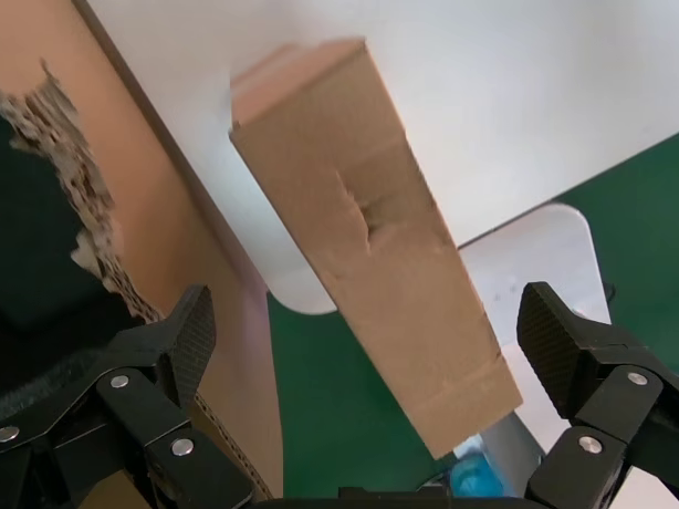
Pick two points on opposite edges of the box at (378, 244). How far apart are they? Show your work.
True size ≈ 5.1 cm
Endpoints: (316, 274), (440, 215)
Apparent size = sqrt((440 - 316)^2 + (274 - 215)^2) = 137 px
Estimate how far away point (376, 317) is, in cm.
19.2
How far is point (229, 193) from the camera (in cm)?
40.6
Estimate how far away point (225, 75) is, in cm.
36.9
